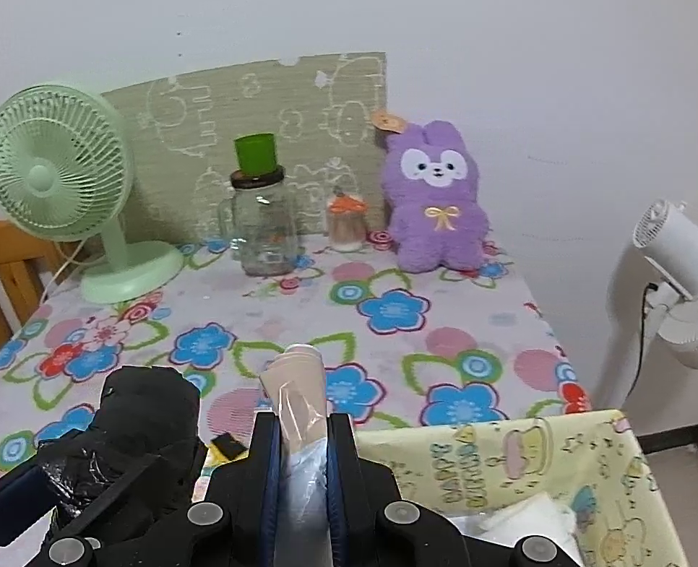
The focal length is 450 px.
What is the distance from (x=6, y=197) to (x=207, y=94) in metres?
0.333

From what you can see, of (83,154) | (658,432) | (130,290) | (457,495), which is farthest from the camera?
(658,432)

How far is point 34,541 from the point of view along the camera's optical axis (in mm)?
246

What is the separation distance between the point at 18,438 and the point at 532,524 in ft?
1.528

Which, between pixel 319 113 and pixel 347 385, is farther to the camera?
pixel 319 113

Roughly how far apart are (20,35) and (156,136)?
0.338 m

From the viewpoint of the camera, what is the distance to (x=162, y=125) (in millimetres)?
633

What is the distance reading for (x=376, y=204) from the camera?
0.706 m

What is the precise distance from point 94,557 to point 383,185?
0.596 m

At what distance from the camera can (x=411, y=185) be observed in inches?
22.87

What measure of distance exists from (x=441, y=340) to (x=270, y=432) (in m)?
0.376

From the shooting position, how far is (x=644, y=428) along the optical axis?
1.016m

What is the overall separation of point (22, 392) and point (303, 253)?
17.21 inches

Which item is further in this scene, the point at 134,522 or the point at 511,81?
the point at 511,81

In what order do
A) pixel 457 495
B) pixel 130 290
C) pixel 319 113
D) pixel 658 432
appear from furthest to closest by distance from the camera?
pixel 658 432, pixel 319 113, pixel 130 290, pixel 457 495

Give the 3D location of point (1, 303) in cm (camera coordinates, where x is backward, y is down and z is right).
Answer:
(-77.7, 3.2, -77.6)

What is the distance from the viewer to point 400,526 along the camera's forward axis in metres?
0.073

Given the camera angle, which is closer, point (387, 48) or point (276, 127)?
point (387, 48)

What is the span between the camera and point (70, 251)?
2.272ft

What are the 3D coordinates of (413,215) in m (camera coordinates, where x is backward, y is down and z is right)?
(-0.575, -0.089, 0.085)

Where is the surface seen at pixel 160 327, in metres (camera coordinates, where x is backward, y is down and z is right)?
(-0.510, 0.052, -0.230)

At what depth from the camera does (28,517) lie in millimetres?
97

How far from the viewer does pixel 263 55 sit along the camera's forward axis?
58.8 cm
